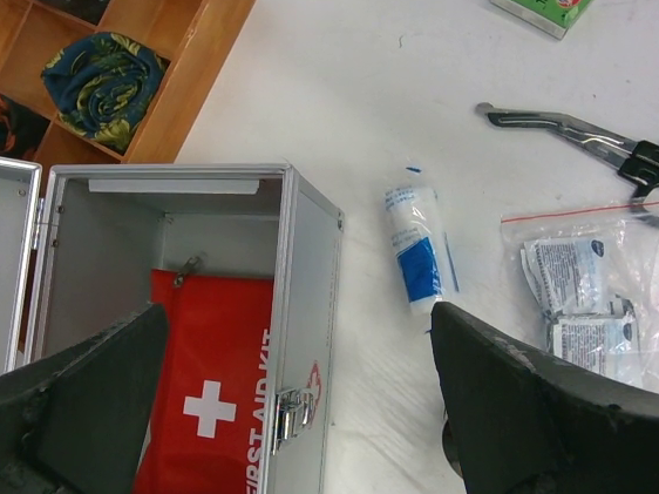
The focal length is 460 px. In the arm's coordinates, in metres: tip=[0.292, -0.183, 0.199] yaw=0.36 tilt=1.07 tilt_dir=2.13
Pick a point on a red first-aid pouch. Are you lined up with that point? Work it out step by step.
Red first-aid pouch: pixel (209, 406)
Spot straight below the gripper: (386, 320)
Offset right in the picture ~ -0.111 m
Offset up in the picture ~ -0.057 m
Picture right, in the arm's axes = (cos(yaw), sin(yaw)) = (cos(0.36), sin(0.36)) = (0.936, 0.352)
Picture up, in the arm's axes = (-sin(yaw), cos(yaw)) = (-0.352, 0.936)
Move = offset right * picture right + offset up * picture up = -0.111 * (0.936, 0.352) + (-0.057) * (-0.352, 0.936) = (-0.084, -0.092) m
Target = tip + move = (0.292, -0.183) + (-0.084, -0.092) = (0.208, -0.275) m
Distance to move = sqrt((-0.084)**2 + (-0.092)**2) = 0.125 m
Lined up (within 0.02 m)? 0.125 >= 0.02, so no
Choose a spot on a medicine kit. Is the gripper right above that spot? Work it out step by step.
Medicine kit: pixel (316, 281)
Spot straight below the gripper: (386, 320)
Offset right in the picture ~ -0.031 m
Offset up in the picture ~ 0.022 m
Picture right, in the arm's axes = (cos(yaw), sin(yaw)) = (cos(0.36), sin(0.36)) = (0.936, 0.352)
Picture up, in the arm's axes = (-sin(yaw), cos(yaw)) = (-0.352, 0.936)
Move = offset right * picture right + offset up * picture up = -0.031 * (0.936, 0.352) + 0.022 * (-0.352, 0.936) = (-0.037, 0.010) m
Target = tip + move = (0.292, -0.183) + (-0.037, 0.010) = (0.255, -0.173) m
Distance to move = sqrt((-0.037)**2 + 0.010**2) = 0.038 m
Lined up (within 0.02 m)? 0.038 >= 0.02, so no
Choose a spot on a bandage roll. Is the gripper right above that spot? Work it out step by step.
Bandage roll: pixel (420, 249)
Spot straight below the gripper: (386, 320)
Offset right in the picture ~ 0.028 m
Offset up in the picture ~ 0.044 m
Picture right, in the arm's axes = (cos(yaw), sin(yaw)) = (cos(0.36), sin(0.36)) = (0.936, 0.352)
Picture up, in the arm's axes = (-sin(yaw), cos(yaw)) = (-0.352, 0.936)
Move = offset right * picture right + offset up * picture up = 0.028 * (0.936, 0.352) + 0.044 * (-0.352, 0.936) = (0.011, 0.051) m
Target = tip + move = (0.292, -0.183) + (0.011, 0.051) = (0.303, -0.132) m
Distance to move = sqrt(0.011**2 + 0.051**2) = 0.052 m
Lined up (within 0.02 m)? 0.052 >= 0.02, so no
